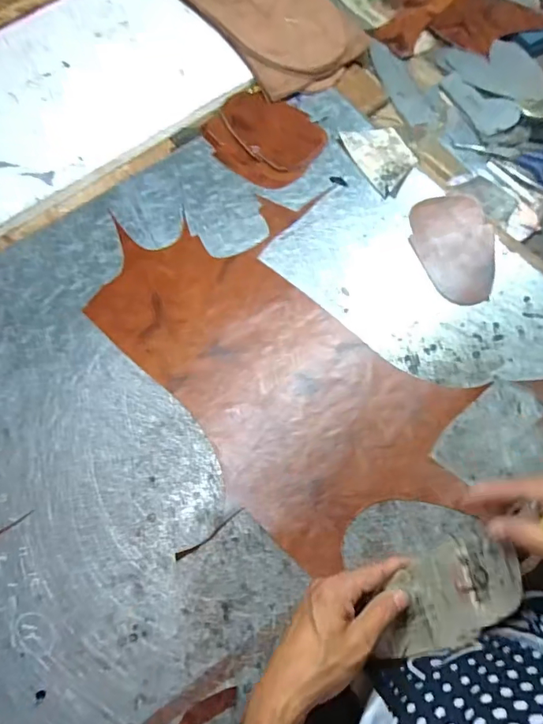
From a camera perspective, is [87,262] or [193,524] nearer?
[193,524]

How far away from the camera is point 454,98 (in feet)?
2.352

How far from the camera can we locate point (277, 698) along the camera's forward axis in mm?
335

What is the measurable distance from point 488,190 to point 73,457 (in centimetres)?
63.3

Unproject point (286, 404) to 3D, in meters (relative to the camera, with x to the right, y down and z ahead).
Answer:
(0.018, 0.049, 0.546)

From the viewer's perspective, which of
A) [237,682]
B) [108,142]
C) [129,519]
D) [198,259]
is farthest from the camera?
[108,142]

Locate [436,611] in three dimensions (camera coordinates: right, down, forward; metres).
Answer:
(0.141, 0.214, 0.411)

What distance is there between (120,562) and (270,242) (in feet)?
1.365

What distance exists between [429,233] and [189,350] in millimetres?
336

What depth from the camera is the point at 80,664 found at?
467 millimetres

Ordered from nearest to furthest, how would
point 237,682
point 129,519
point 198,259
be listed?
1. point 237,682
2. point 129,519
3. point 198,259

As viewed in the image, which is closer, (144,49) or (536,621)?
(536,621)

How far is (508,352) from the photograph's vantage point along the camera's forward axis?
1.801 ft

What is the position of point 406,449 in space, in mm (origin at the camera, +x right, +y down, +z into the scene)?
(146, 95, 521)

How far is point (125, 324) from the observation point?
59.4 centimetres

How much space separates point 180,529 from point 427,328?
0.361m

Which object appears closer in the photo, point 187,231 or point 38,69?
point 187,231

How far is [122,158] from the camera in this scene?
2.232ft

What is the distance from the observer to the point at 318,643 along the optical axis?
351 millimetres

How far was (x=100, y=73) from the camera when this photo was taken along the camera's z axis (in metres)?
0.726

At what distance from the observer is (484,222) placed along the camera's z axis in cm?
61.8

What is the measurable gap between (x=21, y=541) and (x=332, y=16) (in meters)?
0.811

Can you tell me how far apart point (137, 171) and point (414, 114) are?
0.419 metres
